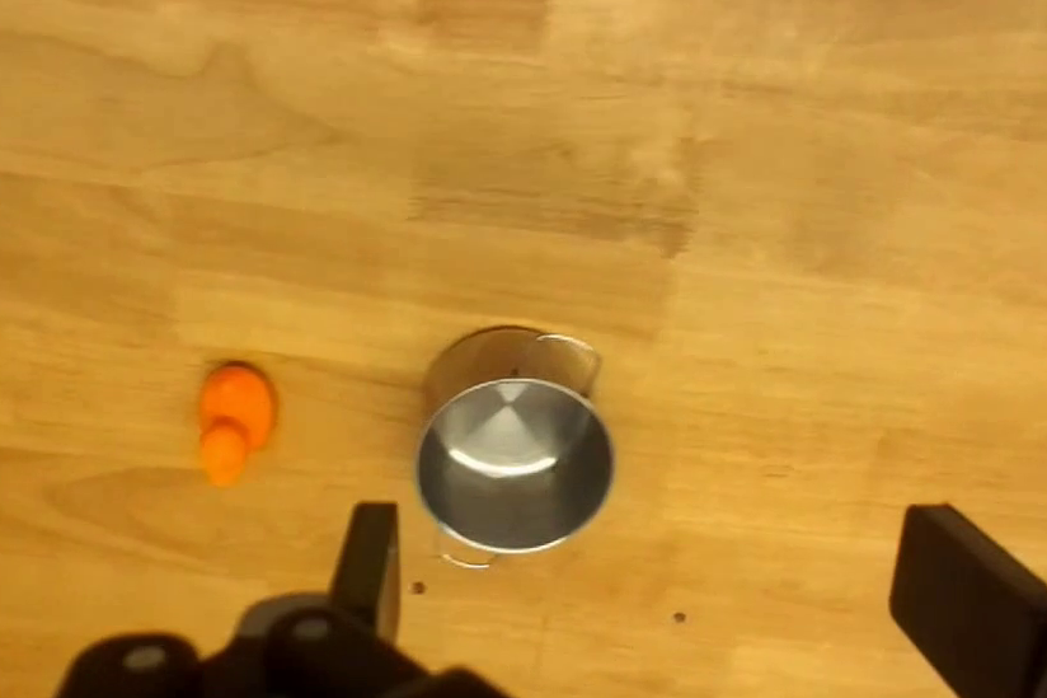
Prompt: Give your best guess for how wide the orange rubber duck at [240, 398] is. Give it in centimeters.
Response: 3.5 cm.

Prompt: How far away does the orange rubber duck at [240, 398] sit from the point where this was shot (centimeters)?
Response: 46.0 cm.

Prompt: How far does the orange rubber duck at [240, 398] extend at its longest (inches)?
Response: 2.4 in.

